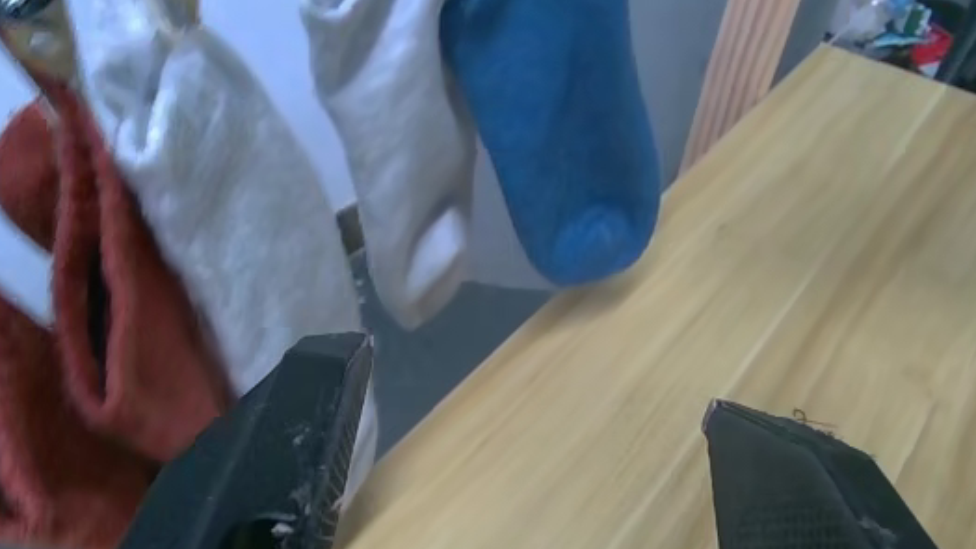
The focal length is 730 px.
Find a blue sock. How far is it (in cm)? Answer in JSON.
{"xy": [536, 26], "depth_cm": 24.9}
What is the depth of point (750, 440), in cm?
9.3
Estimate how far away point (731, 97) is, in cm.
54.2
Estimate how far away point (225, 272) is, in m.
0.171
